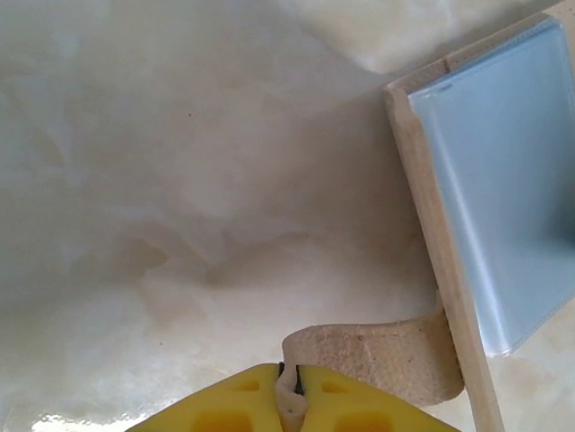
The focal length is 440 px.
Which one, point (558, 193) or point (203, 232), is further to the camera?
point (558, 193)

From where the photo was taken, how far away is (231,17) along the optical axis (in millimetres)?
122

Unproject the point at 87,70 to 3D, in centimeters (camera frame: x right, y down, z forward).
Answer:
(-5.0, -3.7, 11.1)

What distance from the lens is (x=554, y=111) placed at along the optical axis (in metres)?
0.158

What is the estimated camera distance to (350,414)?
0.070m

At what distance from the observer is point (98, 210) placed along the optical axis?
0.114 meters

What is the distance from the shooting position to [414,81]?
0.139 meters

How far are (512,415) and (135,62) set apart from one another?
0.183 metres

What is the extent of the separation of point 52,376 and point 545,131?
0.174 meters

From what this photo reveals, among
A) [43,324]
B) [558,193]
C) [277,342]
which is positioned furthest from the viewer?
[558,193]

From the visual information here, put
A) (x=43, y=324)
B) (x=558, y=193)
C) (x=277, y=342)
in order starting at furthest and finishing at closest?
1. (x=558, y=193)
2. (x=277, y=342)
3. (x=43, y=324)

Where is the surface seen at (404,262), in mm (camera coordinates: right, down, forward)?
(39, 15, 147)

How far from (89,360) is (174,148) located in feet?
0.201

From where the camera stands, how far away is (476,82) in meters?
0.141

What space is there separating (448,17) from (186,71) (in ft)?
0.289

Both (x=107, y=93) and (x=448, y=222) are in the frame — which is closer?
(x=107, y=93)

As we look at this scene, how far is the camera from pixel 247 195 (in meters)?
0.127

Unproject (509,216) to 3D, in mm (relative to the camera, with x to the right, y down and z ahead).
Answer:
(76, 0, 151)

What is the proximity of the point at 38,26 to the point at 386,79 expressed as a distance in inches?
3.81

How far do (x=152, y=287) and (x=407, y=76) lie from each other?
0.101 metres

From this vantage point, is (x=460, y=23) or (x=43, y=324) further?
(x=460, y=23)

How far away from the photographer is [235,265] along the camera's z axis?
12.8cm

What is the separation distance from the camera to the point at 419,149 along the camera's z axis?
139 millimetres
